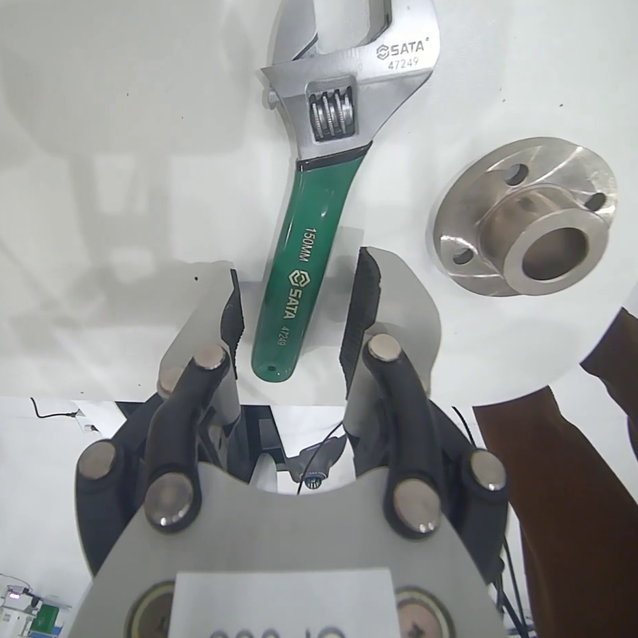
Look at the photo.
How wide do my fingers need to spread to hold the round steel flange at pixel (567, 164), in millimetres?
~59 millimetres
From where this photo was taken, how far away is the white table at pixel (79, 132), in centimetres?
~10.2 centimetres
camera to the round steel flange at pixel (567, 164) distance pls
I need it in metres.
~0.090 metres
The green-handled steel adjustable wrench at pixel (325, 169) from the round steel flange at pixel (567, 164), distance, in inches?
~2.8 inches
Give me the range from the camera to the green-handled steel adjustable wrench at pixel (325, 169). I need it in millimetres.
~96 millimetres
